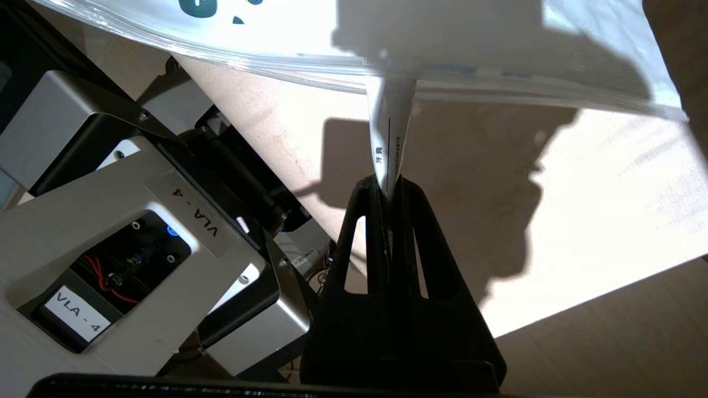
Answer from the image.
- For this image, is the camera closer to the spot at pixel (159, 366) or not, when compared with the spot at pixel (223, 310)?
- yes
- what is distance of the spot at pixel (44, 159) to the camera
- 14.3 inches
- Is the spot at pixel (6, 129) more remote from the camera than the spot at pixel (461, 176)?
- yes
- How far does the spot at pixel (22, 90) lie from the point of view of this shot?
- 13.5 inches
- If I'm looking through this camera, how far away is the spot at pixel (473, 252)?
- 8.8 inches
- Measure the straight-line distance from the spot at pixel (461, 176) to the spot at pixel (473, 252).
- 2.0 inches
